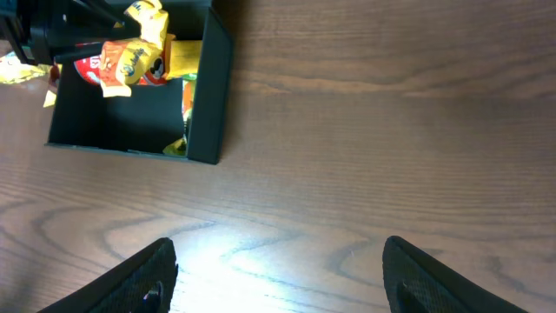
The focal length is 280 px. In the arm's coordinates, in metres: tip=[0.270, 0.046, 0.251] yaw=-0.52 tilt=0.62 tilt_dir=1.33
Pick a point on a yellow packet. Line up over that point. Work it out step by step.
Yellow packet: pixel (151, 24)
Going straight down, the gripper lands at: (317, 217)
Gap right in the image ≈ -0.159 m
Gap up in the image ≈ 0.198 m
Image right, in the arm's axes = (cos(yaw), sin(yaw)) = (cos(-0.52), sin(-0.52)) = (0.868, -0.497)
Image up, in the arm's axes = (-sin(yaw), cos(yaw)) = (0.497, 0.868)
Move = gap right * image right + gap up * image up = -0.159 * (0.868, -0.497) + 0.198 * (0.497, 0.868) = (-0.040, 0.251) m
New position = tip + move = (0.270, 0.046) + (-0.040, 0.251) = (0.230, 0.297) m
Length of the move = sqrt((-0.040)^2 + 0.251^2) = 0.254 m
Already lined up (within 0.02 m)? 0.254 >= 0.02, so no
